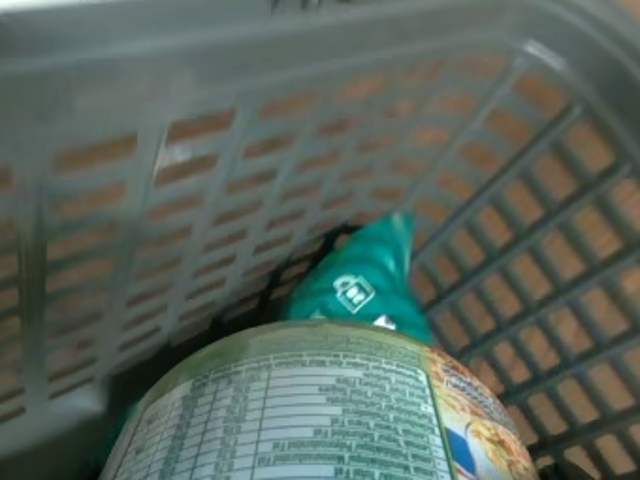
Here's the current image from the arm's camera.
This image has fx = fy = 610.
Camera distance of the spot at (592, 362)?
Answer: 0.307 metres.
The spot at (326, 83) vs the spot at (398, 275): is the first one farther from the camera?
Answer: No.
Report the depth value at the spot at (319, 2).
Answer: 0.182 metres.
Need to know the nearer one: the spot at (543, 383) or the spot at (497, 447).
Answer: The spot at (497, 447).
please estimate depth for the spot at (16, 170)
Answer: 0.161 metres.
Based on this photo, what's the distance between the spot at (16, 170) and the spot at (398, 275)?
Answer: 0.207 metres.
